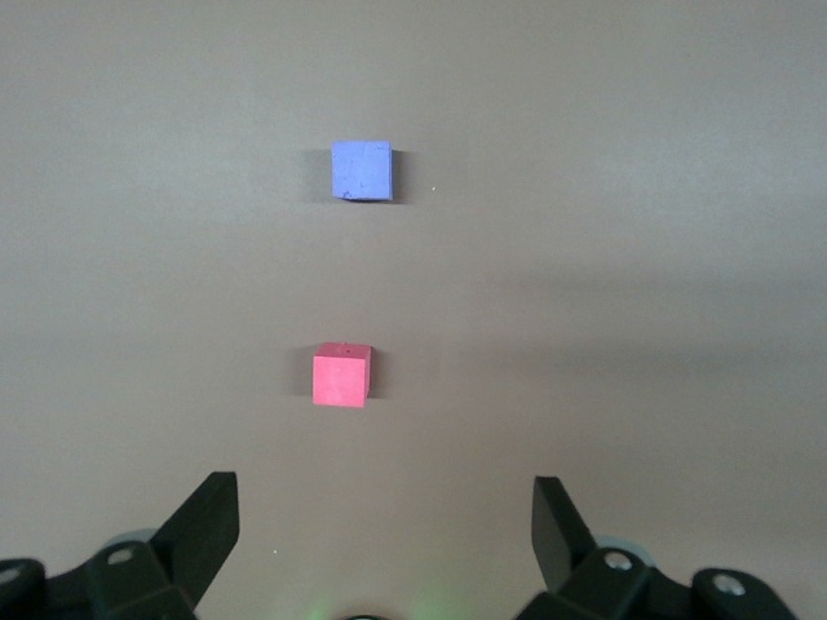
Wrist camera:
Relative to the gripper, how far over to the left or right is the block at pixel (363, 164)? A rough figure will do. From here, 5 centimeters to the left.
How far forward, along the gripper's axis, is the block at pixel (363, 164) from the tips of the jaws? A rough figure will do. 38 centimeters.
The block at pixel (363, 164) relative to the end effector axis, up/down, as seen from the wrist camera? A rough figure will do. Shift 19 centimeters up to line up.
